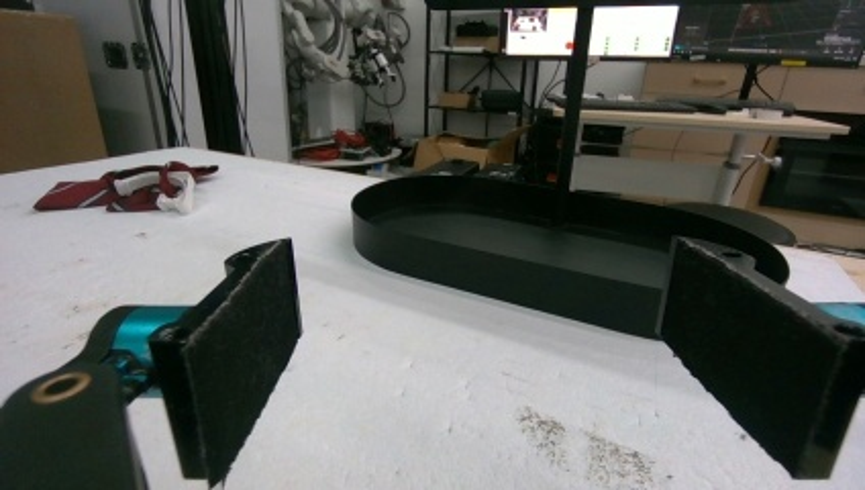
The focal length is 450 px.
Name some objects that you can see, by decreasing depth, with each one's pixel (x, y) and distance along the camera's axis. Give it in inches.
- cardboard box: [447, 99], 120.6 in
- cardboard box: [488, 43], 114.4 in
- cardboard box: [431, 150], 111.2 in
- white desk: [360, 162], 108.5 in
- wooden drawer cabinet: [717, 145], 84.2 in
- wooden drawer cabinet: [704, 80], 82.1 in
- wooden drawer cabinet: [808, 88], 73.0 in
- white desk: [678, 180], 68.4 in
- cardboard box: [49, 113], 63.7 in
- computer monitor: [617, 31], 61.0 in
- black keyboard: [588, 103], 57.1 in
- black keyboard: [786, 109], 54.1 in
- computer monitor: [829, 33], 53.5 in
- red and white cloth: [170, 186], 16.4 in
- black oval tray: [598, 260], 13.0 in
- white desk: [392, 380], 7.9 in

